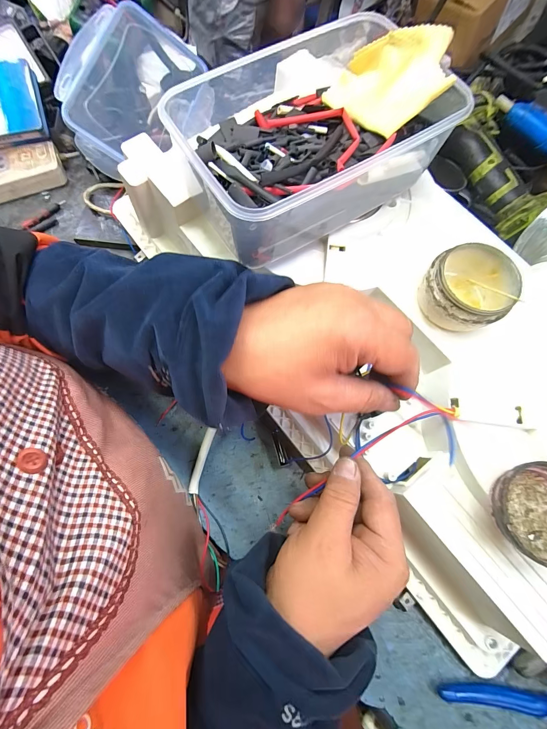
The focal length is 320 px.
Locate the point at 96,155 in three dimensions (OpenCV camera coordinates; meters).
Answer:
(-0.232, -0.270, 0.394)

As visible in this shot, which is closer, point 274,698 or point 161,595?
point 274,698

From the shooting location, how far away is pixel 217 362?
17.1 centimetres

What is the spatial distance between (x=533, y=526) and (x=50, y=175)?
0.669 metres

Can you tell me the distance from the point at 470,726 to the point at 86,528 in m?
0.347

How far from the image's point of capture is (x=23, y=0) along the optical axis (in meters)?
0.586

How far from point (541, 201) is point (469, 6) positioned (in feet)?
0.815

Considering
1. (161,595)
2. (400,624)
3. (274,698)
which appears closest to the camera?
(274,698)

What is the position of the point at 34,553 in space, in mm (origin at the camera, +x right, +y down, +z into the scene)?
(-120, 95, 146)

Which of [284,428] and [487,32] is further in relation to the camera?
[487,32]

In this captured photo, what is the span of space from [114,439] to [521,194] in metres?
0.486

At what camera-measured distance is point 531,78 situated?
43.3 cm

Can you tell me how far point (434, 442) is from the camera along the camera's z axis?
0.282 metres

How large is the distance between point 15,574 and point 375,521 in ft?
0.685

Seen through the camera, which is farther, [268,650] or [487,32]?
[487,32]

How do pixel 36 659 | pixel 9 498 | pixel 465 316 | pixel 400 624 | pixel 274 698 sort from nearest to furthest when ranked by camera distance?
1. pixel 36 659
2. pixel 9 498
3. pixel 274 698
4. pixel 465 316
5. pixel 400 624

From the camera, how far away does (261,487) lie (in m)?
0.322

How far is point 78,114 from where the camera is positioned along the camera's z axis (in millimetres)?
371

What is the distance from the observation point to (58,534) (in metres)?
0.175

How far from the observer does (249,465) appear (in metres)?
0.329

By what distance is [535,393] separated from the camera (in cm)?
25.9

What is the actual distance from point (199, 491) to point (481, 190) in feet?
1.534

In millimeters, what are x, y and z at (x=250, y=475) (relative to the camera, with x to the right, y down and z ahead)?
(-26, 116, 326)
